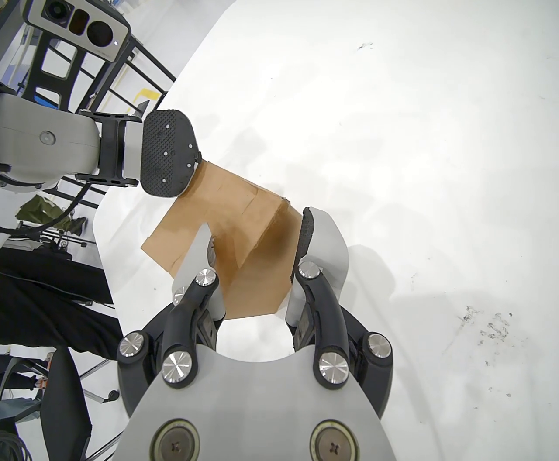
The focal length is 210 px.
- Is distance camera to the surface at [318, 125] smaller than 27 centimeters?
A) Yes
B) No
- A) Yes
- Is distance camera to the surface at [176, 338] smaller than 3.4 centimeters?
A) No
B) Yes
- A) No
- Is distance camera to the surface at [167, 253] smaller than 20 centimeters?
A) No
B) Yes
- B) Yes
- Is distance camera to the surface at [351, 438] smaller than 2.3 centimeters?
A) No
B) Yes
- A) No
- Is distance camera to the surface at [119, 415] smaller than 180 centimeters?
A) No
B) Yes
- B) Yes
